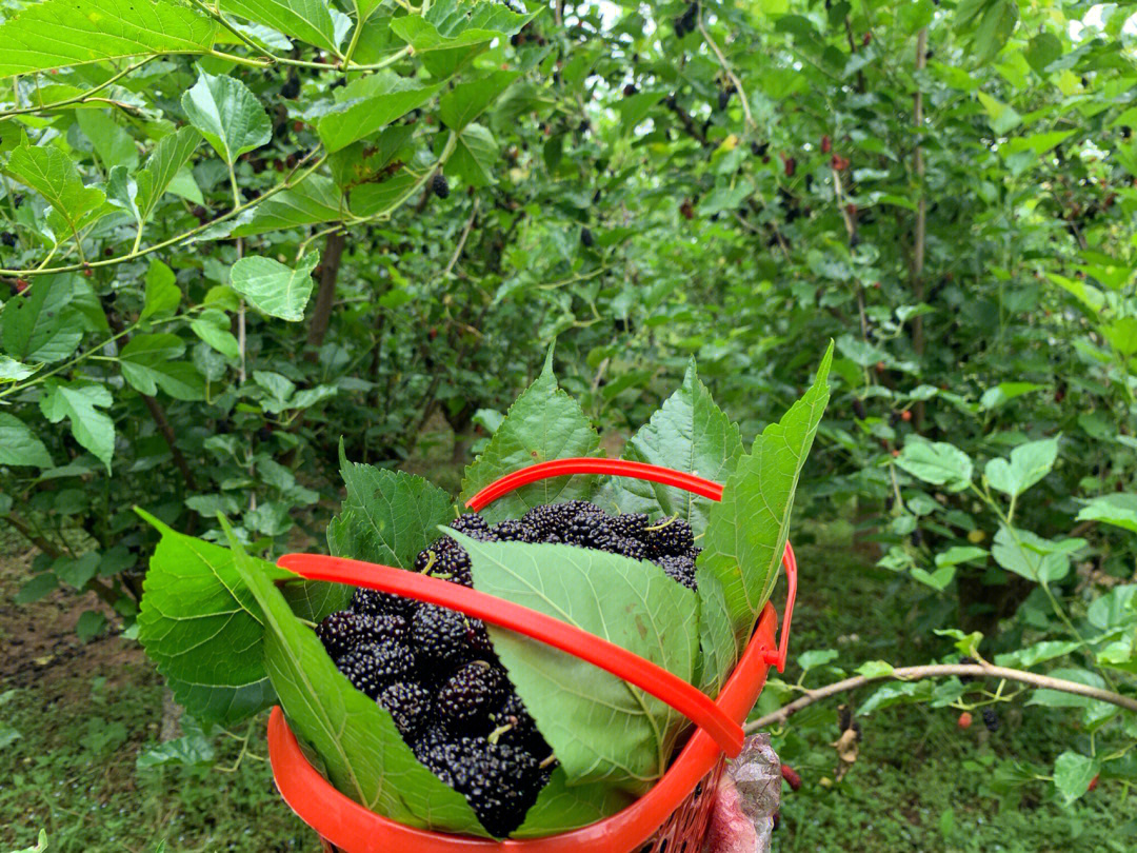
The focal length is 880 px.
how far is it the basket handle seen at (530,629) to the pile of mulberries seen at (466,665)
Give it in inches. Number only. 3.8
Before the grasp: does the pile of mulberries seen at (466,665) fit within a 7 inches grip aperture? Yes
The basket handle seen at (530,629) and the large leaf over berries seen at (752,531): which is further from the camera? large leaf over berries
